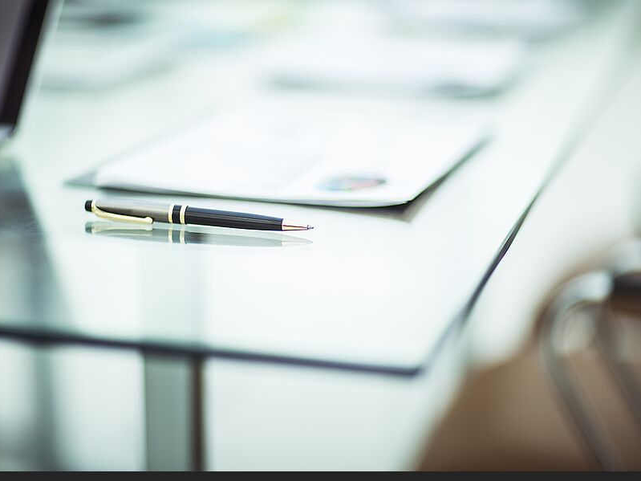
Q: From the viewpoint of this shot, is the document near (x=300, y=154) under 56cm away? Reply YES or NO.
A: NO
